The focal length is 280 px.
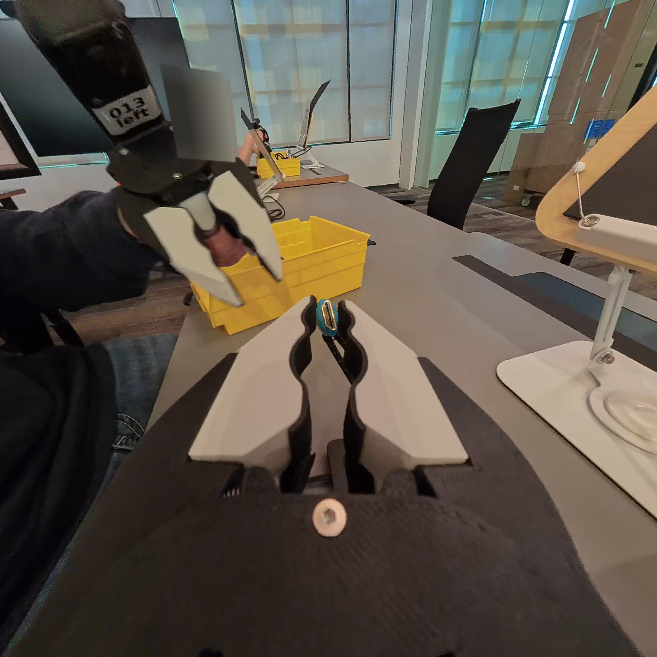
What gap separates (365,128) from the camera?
460.2 centimetres

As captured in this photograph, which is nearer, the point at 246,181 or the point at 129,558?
the point at 129,558

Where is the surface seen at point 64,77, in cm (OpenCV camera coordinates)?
(-14.0, -13.3, 14.6)

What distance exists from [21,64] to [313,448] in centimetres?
418.4

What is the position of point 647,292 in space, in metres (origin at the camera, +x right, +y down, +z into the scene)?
(1.996, -0.228, 1.726)

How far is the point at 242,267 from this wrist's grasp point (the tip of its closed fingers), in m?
0.451

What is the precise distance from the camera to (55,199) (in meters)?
3.564

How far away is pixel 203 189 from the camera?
0.719 ft

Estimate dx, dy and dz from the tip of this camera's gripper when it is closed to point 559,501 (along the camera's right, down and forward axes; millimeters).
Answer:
(186, 154, 70)

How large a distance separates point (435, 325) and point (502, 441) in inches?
15.11

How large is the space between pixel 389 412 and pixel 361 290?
0.477m

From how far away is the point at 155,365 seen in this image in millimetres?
409

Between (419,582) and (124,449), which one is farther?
(124,449)

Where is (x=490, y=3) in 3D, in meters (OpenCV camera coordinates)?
(2.369, -4.740, 4.021)

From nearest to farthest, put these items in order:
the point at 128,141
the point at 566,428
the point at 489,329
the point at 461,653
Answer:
the point at 461,653 < the point at 128,141 < the point at 566,428 < the point at 489,329

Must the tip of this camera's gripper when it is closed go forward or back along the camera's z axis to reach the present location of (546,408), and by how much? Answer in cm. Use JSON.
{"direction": "forward", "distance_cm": 13.8}

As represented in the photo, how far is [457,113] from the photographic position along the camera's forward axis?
4.698 meters

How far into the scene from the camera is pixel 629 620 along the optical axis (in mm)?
168

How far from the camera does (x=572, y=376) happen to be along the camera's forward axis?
32.2 centimetres

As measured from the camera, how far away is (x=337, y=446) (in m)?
0.261

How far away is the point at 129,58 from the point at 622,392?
19.48 inches

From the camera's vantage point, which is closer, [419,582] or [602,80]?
[419,582]

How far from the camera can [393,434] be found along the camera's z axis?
69 millimetres

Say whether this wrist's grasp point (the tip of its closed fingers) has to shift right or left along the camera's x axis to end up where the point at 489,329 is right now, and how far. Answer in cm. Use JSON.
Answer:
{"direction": "right", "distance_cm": 24.1}

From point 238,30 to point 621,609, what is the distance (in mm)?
5490

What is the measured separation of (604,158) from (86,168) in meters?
4.976

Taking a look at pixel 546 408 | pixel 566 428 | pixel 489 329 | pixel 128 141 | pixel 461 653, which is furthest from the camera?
pixel 489 329
